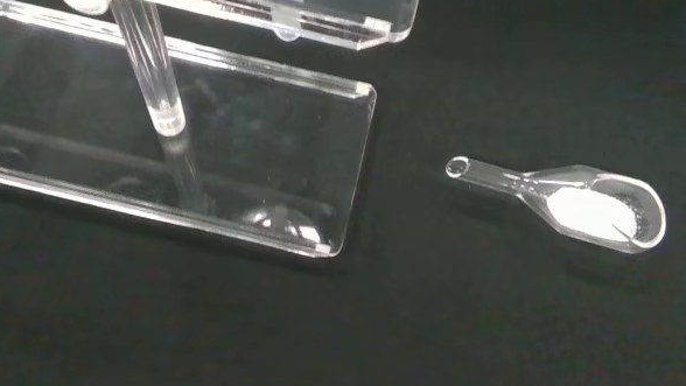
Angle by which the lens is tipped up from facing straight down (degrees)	20
